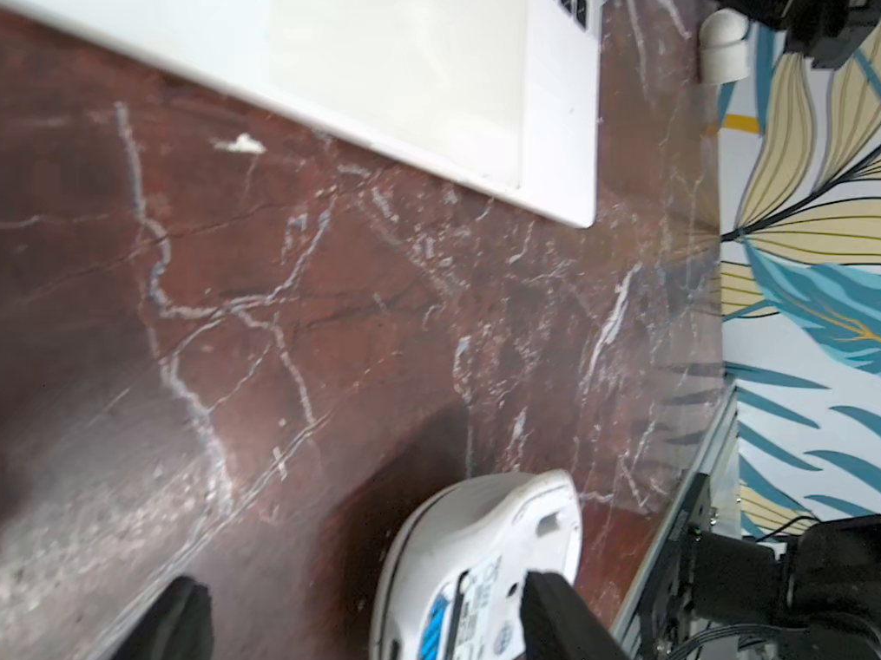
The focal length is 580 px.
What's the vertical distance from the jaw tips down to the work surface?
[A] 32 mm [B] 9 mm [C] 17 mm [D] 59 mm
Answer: D
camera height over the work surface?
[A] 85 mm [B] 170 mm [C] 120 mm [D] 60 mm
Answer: C
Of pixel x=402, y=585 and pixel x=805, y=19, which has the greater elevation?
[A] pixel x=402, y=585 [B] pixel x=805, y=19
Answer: B
